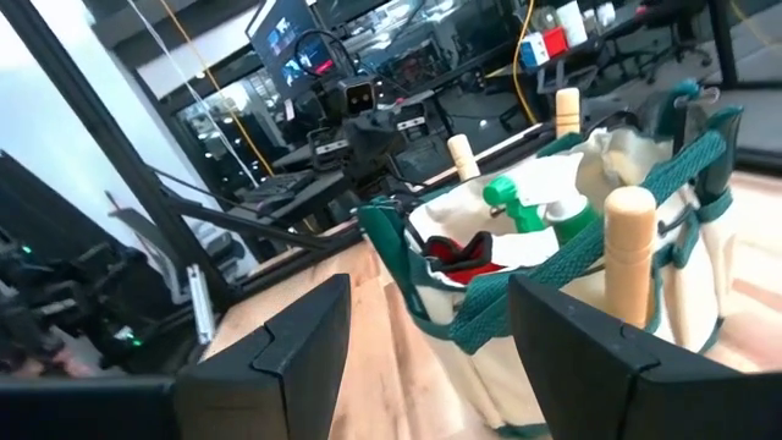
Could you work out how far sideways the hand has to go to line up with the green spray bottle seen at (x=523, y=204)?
Lining my fingers up with the green spray bottle seen at (x=523, y=204) takes a sideways move of 0.061 m right.
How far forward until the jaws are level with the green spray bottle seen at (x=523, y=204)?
Ignoring sideways offset, the green spray bottle seen at (x=523, y=204) is ahead of the fingertips along the gripper's axis by 0.122 m.
